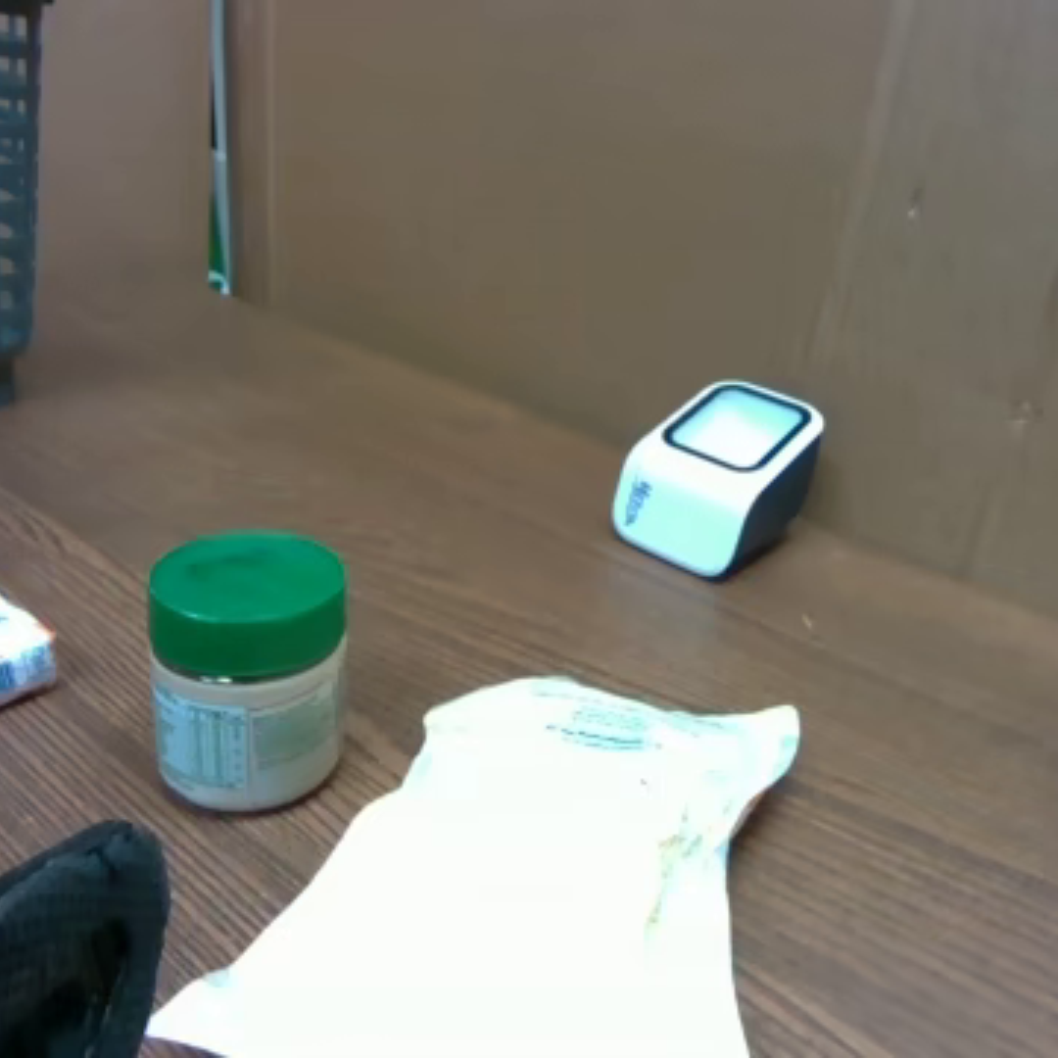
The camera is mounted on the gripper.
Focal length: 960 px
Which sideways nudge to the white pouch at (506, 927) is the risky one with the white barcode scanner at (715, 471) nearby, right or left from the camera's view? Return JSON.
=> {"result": "right"}
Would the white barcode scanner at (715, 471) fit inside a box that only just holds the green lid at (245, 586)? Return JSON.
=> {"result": "no"}
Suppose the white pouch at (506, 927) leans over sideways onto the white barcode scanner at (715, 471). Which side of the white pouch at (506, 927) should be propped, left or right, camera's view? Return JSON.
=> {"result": "right"}
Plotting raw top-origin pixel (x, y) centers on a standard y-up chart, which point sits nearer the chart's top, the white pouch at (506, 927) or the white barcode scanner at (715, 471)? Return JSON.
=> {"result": "the white pouch"}
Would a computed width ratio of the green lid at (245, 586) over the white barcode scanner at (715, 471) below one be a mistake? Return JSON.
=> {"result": "no"}
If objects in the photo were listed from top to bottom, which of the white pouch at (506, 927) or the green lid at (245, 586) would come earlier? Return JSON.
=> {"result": "the green lid"}
